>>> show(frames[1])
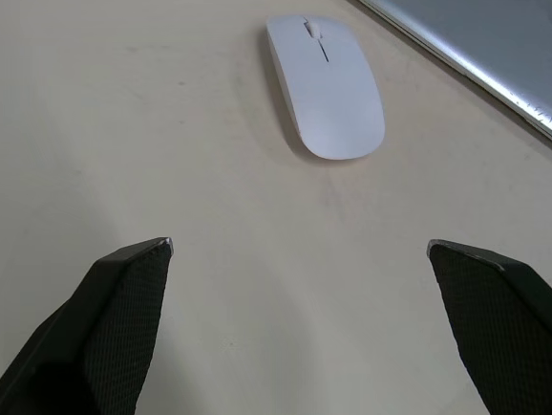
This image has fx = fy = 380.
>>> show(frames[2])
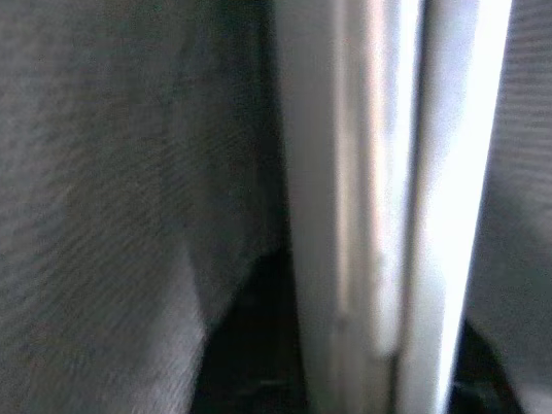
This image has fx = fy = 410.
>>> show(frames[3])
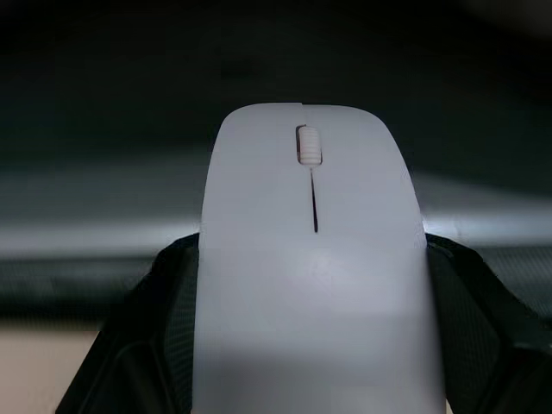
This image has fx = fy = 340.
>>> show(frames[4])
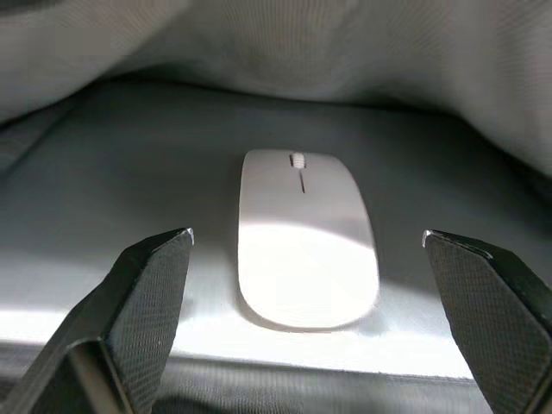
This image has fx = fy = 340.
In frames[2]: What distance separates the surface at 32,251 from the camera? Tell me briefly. Estimated at 5.7cm.
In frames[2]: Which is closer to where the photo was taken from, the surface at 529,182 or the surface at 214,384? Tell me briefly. the surface at 214,384
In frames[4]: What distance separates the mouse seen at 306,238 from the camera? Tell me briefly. I'd say 13.5cm.
